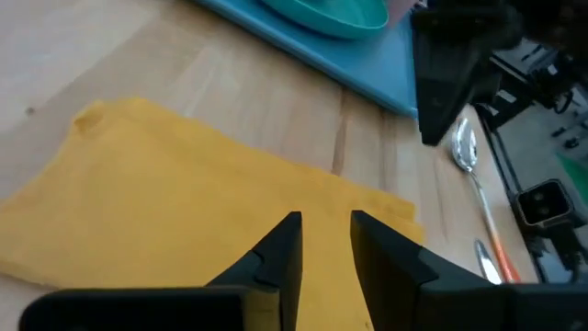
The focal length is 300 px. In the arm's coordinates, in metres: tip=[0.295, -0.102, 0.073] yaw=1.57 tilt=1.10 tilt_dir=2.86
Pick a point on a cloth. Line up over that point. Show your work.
Cloth: at (156, 198)
Where the gripper would land: (249, 282)
Offset right in the image ≈ -0.058 m
Offset up in the image ≈ 0.038 m
Image right, in the arm's axes = (cos(yaw), sin(yaw)) = (cos(1.57), sin(1.57)) = (0.001, 1.000)
Image up, in the arm's axes = (-sin(yaw), cos(yaw)) = (-1.000, 0.001)
Move = offset right * image right + offset up * image up = -0.058 * (0.001, 1.000) + 0.038 * (-1.000, 0.001) = (-0.038, -0.058) m
New position = tip + move = (0.295, -0.102) + (-0.038, -0.058) = (0.257, -0.160) m
Distance to move = sqrt((-0.038)^2 + (-0.058)^2) = 0.069 m
Already lined up (within 0.02 m)? 0.069 >= 0.02, so no
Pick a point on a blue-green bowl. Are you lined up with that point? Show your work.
Blue-green bowl: at (329, 19)
Where the gripper would land: (249, 282)
Offset right in the image ≈ 0.051 m
Offset up in the image ≈ 0.286 m
Image right, in the arm's axes = (cos(yaw), sin(yaw)) = (cos(1.57), sin(1.57)) = (0.001, 1.000)
Image up, in the arm's axes = (-sin(yaw), cos(yaw)) = (-1.000, 0.001)
Move = offset right * image right + offset up * image up = 0.051 * (0.001, 1.000) + 0.286 * (-1.000, 0.001) = (-0.286, 0.051) m
New position = tip + move = (0.295, -0.102) + (-0.286, 0.051) = (0.009, -0.051) m
Distance to move = sqrt((-0.286)^2 + 0.051^2) = 0.291 m
Lined up (within 0.02 m)? 0.291 >= 0.02, so no
